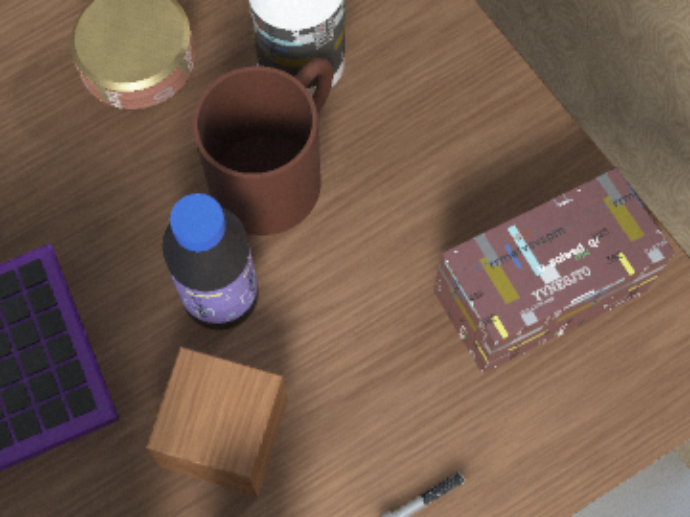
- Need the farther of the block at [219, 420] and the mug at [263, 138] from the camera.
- the mug
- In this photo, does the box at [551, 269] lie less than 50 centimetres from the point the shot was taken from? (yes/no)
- no
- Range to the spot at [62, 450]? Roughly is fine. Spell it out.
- seventy-three centimetres
